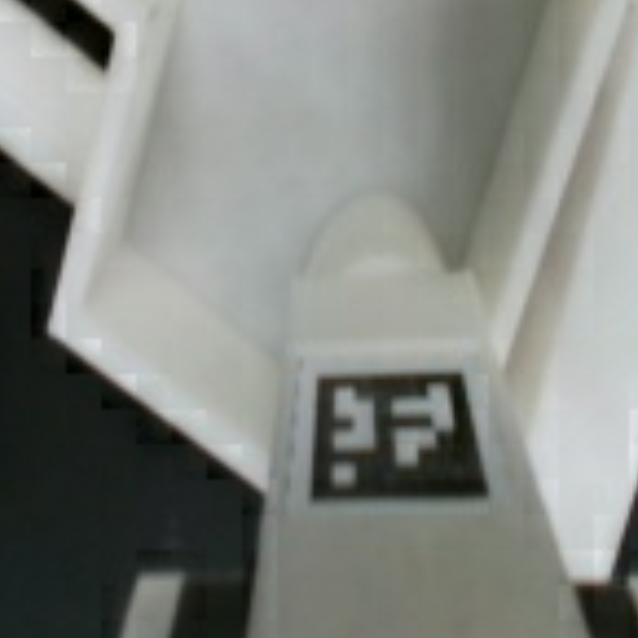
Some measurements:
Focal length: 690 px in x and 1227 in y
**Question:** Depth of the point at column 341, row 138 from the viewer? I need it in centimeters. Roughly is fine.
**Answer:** 14 cm

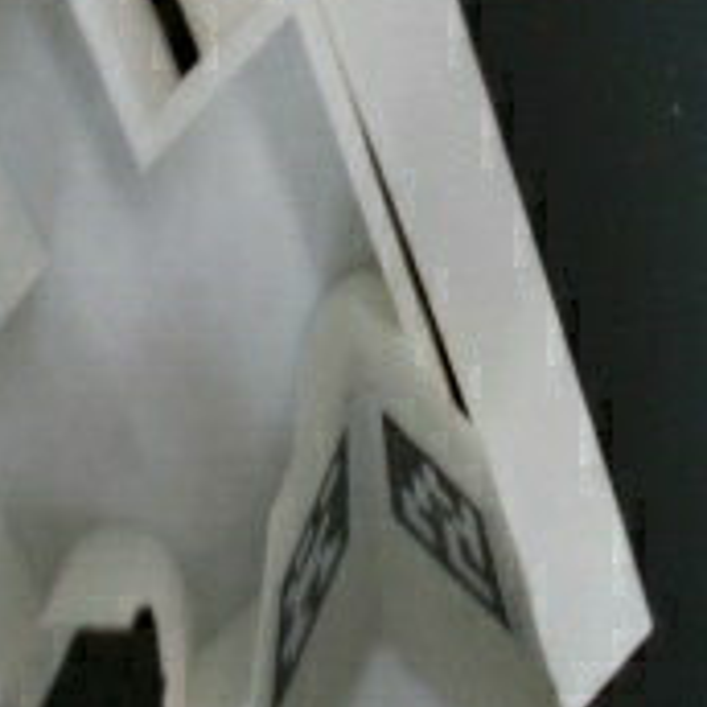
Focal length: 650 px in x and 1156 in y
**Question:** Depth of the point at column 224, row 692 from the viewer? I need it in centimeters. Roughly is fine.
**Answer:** 15 cm

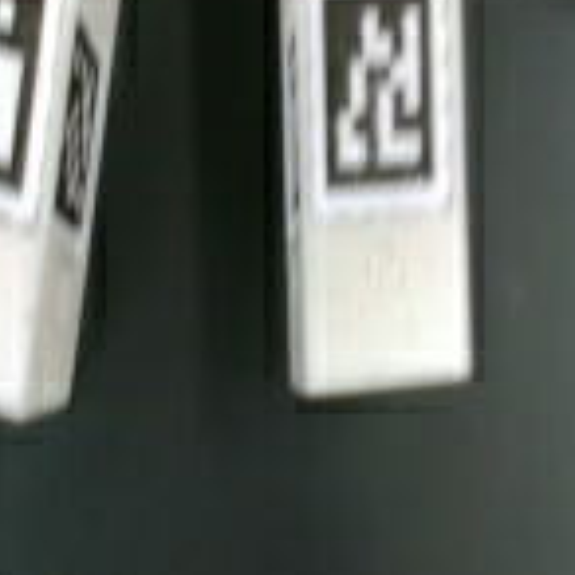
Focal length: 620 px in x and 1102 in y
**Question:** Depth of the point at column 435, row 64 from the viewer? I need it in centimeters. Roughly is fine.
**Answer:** 11 cm

